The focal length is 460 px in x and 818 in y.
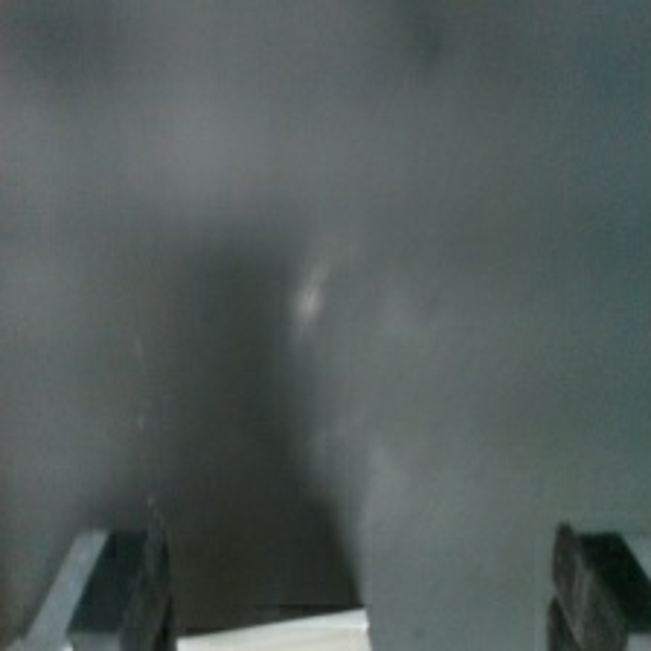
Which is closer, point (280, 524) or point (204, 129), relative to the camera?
point (204, 129)

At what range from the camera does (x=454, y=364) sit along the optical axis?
0.457 feet

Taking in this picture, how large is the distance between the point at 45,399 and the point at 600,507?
0.625 ft

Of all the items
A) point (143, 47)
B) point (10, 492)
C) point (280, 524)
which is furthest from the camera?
point (280, 524)

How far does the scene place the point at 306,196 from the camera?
0.362 feet

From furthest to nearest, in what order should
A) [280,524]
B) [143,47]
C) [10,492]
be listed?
[280,524] → [10,492] → [143,47]

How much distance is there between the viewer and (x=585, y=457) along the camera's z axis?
6.63 inches

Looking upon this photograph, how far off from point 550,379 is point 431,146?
6.9cm

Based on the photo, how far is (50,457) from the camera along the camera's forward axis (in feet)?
0.382

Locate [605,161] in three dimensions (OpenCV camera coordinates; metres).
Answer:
(0.077, -0.025, 0.128)

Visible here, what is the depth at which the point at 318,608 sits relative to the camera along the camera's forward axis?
15.9 centimetres

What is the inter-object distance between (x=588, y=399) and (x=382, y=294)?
0.084 meters

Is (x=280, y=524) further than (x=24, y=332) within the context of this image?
Yes

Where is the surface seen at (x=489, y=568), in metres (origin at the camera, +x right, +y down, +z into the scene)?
(0.061, 0.053, 0.176)

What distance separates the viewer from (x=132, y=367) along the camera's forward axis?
0.114 meters

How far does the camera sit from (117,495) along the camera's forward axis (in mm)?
125

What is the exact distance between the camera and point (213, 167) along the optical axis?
10.3 cm

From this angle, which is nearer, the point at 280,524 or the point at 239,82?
the point at 239,82

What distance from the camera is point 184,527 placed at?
13.4cm

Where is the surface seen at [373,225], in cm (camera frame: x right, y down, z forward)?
(1.1, -1.4, 11.7)

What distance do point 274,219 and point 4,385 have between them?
6.7 centimetres

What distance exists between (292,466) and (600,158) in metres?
0.100
